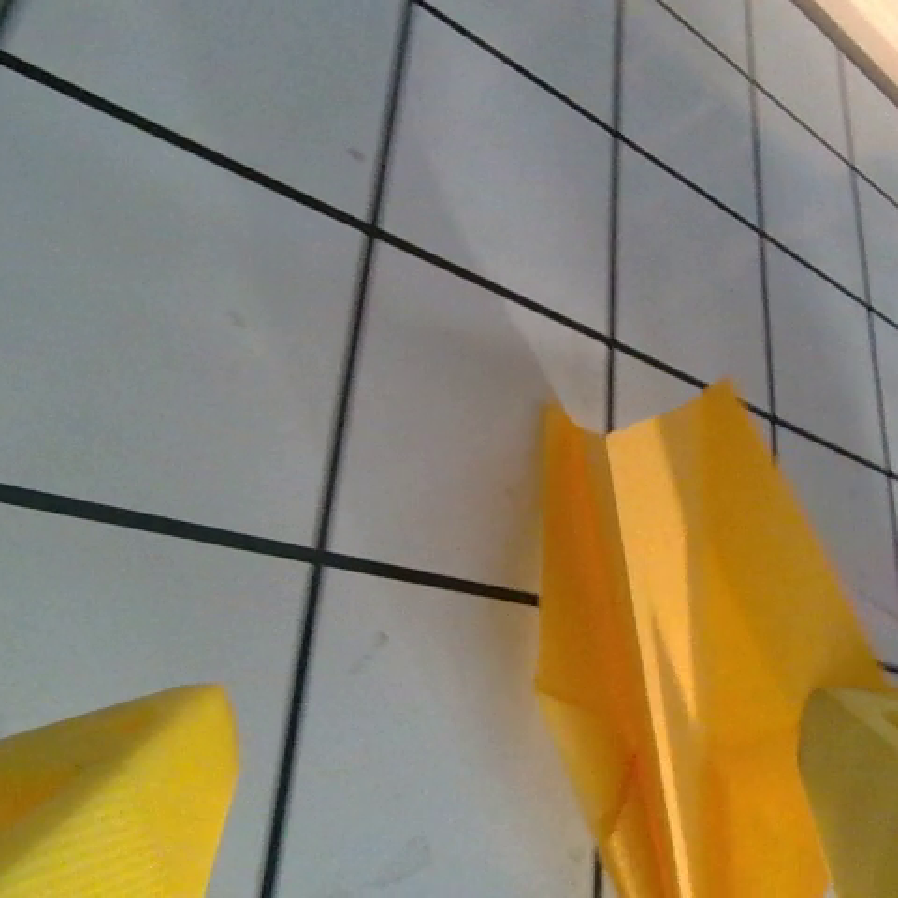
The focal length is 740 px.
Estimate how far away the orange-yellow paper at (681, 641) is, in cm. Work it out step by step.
Real span ~ 9.0 cm
Edges: (541, 641), (865, 641)
Span in the image = 865 - 541 = 324 px
Depth = focal length * real span / span in the image = 740 * 9.0 / 324 = 20.6 cm
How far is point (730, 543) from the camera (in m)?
0.211
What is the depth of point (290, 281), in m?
0.202
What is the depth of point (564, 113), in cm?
29.3
